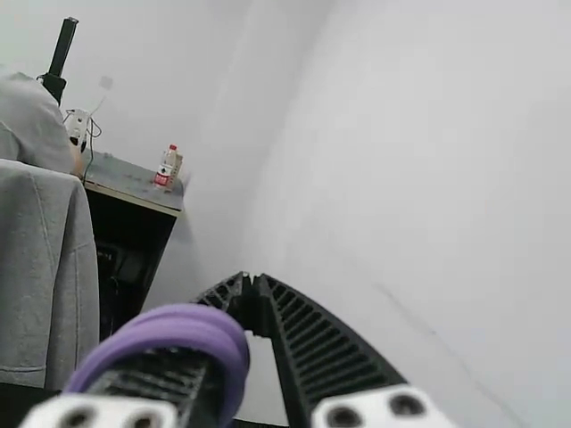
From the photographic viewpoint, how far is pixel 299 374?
89 millimetres

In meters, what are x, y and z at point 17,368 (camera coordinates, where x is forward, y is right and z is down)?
(0.631, -0.433, 0.244)

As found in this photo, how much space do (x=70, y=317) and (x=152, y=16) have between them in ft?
5.42

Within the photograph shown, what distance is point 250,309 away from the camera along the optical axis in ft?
0.42

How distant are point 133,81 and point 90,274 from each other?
1472mm

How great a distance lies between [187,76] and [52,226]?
4.915 ft

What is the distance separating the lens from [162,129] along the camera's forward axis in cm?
200.6

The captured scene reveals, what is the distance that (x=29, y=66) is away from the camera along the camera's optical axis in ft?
6.03

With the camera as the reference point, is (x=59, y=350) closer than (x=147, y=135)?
Yes

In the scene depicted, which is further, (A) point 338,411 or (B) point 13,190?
(B) point 13,190

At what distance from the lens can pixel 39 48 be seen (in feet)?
6.00

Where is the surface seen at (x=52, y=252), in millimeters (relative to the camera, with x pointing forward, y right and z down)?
(660, -393, 63)

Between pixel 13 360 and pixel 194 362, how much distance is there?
2.339 feet

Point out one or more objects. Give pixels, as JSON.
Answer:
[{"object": "strap", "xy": [179, 331]}, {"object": "pale wall", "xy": [428, 178]}]

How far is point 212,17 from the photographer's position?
1939 millimetres

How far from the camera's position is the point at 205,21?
76.30 inches

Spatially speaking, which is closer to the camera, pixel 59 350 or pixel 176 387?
pixel 176 387

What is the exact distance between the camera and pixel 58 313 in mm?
683
